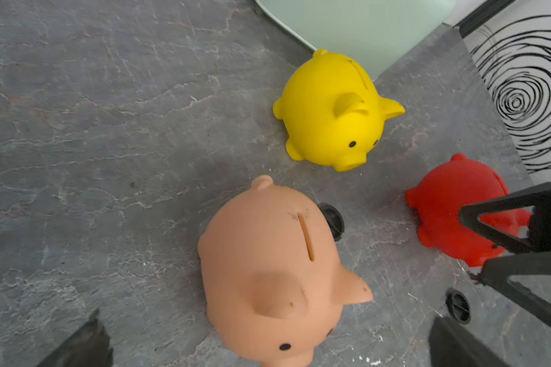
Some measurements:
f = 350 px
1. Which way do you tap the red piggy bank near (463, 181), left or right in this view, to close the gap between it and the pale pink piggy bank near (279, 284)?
left
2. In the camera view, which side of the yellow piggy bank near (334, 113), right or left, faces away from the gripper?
right
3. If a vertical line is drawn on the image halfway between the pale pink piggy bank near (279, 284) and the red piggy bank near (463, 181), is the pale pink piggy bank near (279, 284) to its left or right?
left
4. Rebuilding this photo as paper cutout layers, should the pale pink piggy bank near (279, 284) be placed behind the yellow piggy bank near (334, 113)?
no
